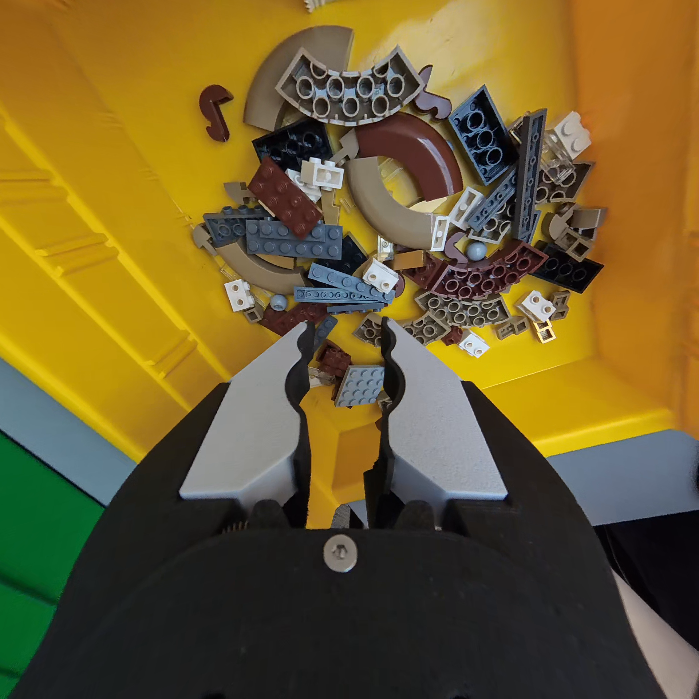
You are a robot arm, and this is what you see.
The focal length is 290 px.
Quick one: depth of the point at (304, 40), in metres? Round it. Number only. 0.11
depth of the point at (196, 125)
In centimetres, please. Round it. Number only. 13
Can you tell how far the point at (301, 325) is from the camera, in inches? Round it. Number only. 5
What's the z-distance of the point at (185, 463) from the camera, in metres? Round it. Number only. 0.07
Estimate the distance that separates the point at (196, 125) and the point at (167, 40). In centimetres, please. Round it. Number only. 3
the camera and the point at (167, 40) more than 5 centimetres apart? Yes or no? Yes
